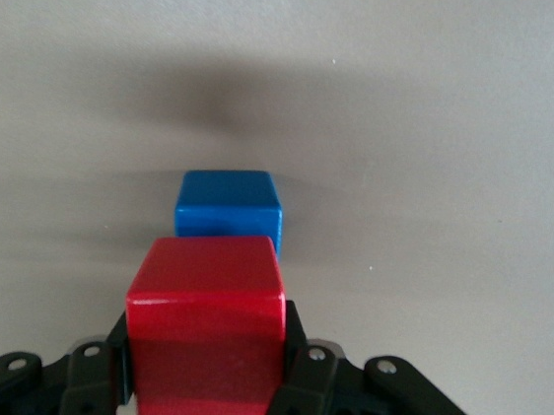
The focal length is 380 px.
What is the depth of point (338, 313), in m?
0.259
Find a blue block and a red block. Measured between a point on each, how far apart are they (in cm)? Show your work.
Blue block: pixel (220, 202), depth ~ 18.2 cm
Red block: pixel (206, 296), depth ~ 11.8 cm
Difference in the image plane ~ 2.5 cm
Depth difference = 18.2 - 11.8 = 6.4 cm
Total distance = sqrt(difference in the image plane**2 + depth difference**2) = sqrt(2.5**2 + 6.4**2) = 6.9 cm
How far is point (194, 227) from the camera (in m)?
0.177
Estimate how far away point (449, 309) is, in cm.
26.3
